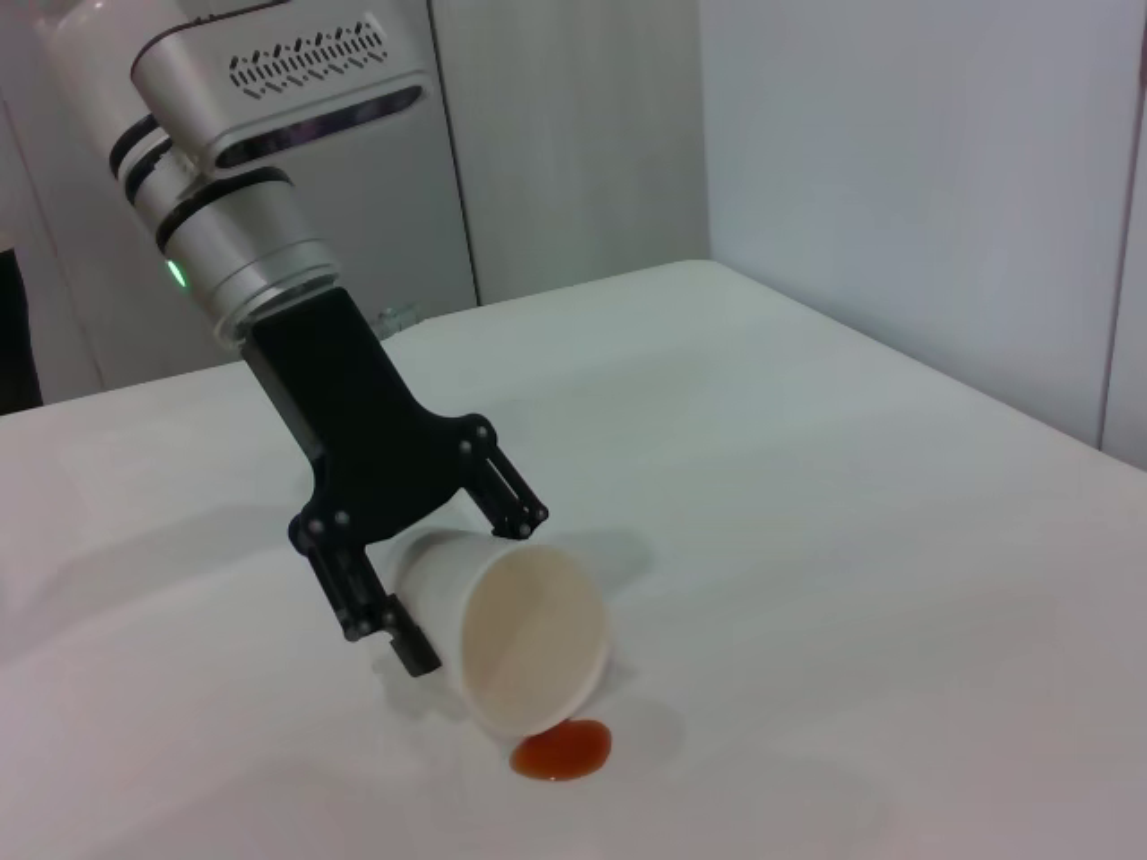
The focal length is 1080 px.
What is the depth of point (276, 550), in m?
0.570
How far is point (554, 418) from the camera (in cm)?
68.8
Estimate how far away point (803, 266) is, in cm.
83.3
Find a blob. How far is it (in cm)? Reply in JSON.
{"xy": [560, 749], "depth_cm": 41.8}
